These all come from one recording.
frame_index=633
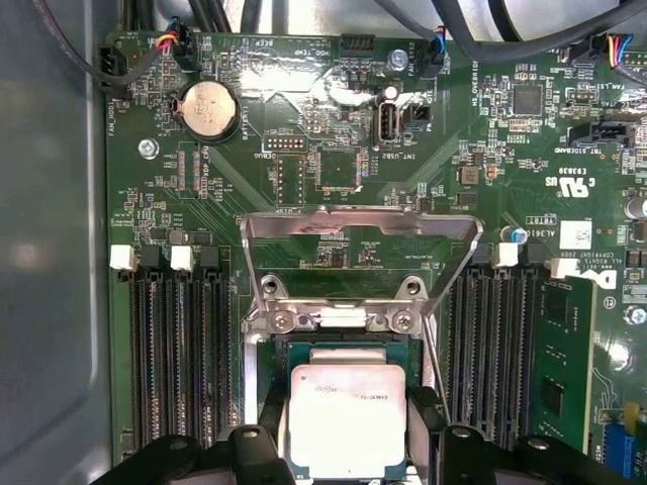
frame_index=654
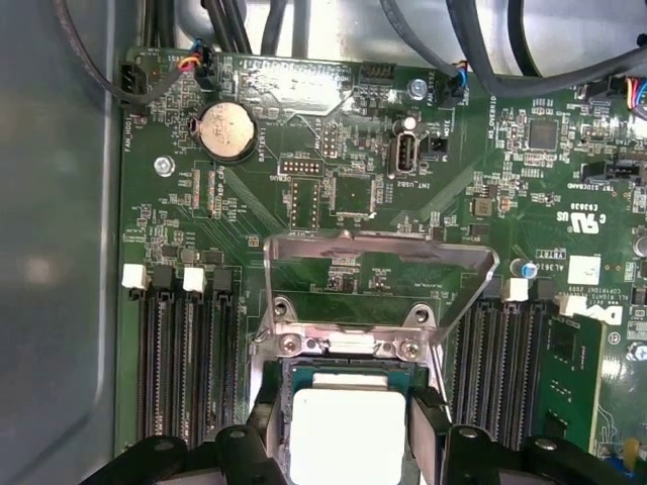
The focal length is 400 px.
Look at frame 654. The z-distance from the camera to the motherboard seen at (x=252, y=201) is 15.5 centimetres.
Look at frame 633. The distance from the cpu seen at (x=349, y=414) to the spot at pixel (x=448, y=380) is 4.4 centimetres.
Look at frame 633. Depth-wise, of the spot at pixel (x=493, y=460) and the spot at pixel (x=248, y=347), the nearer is the spot at pixel (x=493, y=460).
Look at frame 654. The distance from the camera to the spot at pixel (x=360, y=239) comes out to 15.8 centimetres.
